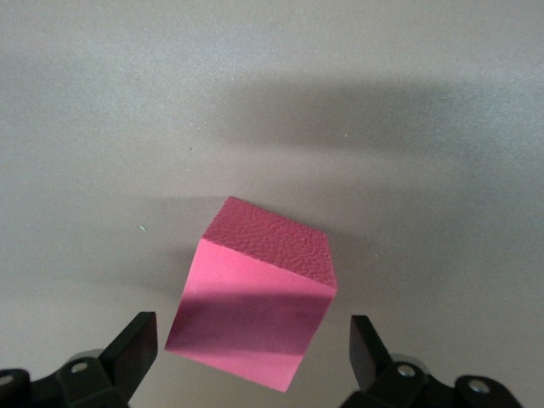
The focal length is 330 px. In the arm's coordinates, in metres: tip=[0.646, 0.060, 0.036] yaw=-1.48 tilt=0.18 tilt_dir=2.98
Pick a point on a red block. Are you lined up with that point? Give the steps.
Red block: at (256, 297)
Going straight down, the gripper lands at: (254, 332)
Error right in the picture ~ 0.005 m
Error up in the picture ~ 0.031 m
Picture right, in the arm's axes = (cos(yaw), sin(yaw)) = (cos(-1.48), sin(-1.48)) = (0.091, -0.996)
Picture up, in the arm's axes = (-sin(yaw), cos(yaw)) = (0.996, 0.091)
Move = error right * picture right + error up * picture up = 0.005 * (0.091, -0.996) + 0.031 * (0.996, 0.091) = (0.031, -0.002) m
Target = tip + move = (0.646, 0.060) + (0.031, -0.002) = (0.677, 0.058) m
Distance to move = sqrt(0.031**2 + (-0.002)**2) = 0.031 m
Lined up (within 0.02 m)? 0.031 >= 0.02, so no
